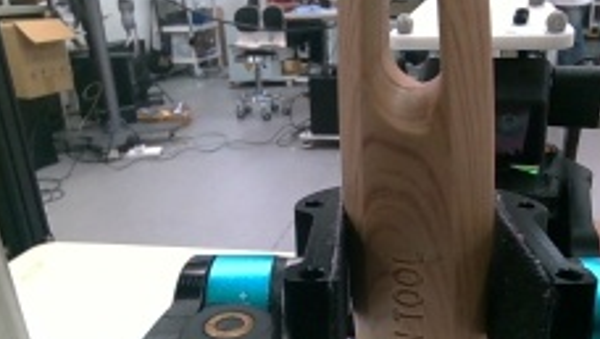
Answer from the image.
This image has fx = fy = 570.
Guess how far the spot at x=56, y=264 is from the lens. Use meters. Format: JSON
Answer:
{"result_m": 0.631}
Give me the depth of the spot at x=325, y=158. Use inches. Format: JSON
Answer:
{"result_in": 123.8}
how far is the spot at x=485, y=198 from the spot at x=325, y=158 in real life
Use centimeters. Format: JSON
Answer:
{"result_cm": 305.8}
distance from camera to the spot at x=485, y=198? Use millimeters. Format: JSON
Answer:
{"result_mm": 89}
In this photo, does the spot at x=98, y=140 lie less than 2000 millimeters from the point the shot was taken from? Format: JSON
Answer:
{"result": false}
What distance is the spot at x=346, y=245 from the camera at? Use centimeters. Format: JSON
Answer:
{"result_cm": 9.4}
